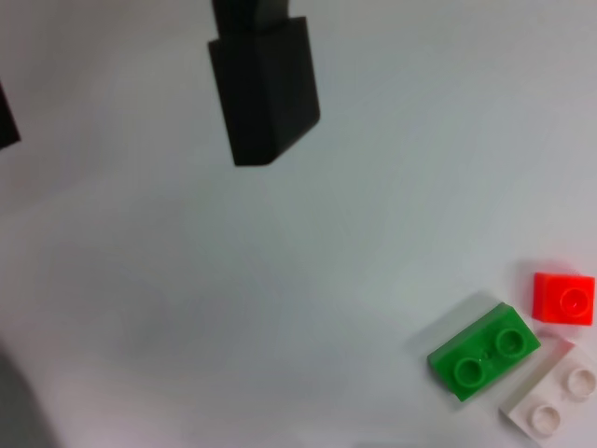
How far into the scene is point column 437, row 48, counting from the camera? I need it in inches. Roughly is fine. The camera is 7in from point column 437, row 48.
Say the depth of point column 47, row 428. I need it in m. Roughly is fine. The depth is 0.19m.
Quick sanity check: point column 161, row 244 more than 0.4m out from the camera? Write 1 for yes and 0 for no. 0
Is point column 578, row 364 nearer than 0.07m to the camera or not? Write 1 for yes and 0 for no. 0
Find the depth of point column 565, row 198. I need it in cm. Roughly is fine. About 19cm from the camera.
